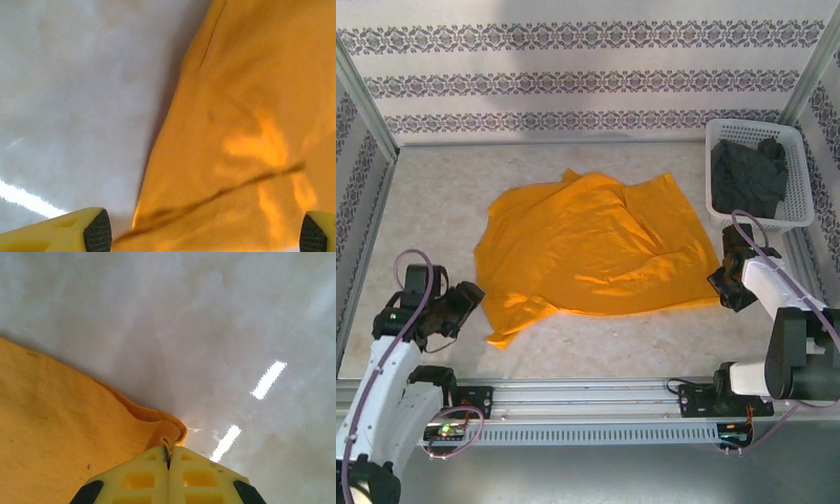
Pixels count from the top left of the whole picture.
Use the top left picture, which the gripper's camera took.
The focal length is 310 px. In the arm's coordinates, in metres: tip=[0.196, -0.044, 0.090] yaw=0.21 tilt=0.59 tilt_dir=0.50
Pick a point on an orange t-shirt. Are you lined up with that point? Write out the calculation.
Orange t-shirt: at (309, 78)
Where the gripper would land: (119, 138)
Gap right in the picture ≈ 0.132 m
Gap up in the picture ≈ 0.021 m
Picture right, in the arm's axes = (cos(yaw), sin(yaw)) = (cos(0.21), sin(0.21)) = (0.978, 0.208)
Picture up, in the arm's axes = (-sin(yaw), cos(yaw)) = (-0.208, 0.978)
Move = gap right * picture right + gap up * picture up = 0.132 * (0.978, 0.208) + 0.021 * (-0.208, 0.978) = (0.125, 0.048) m
New position = tip + move = (0.196, -0.044) + (0.125, 0.048) = (0.321, 0.004) m
Distance to move = sqrt(0.125^2 + 0.048^2) = 0.134 m
Lined up (within 0.02 m)? 0.134 >= 0.02, so no
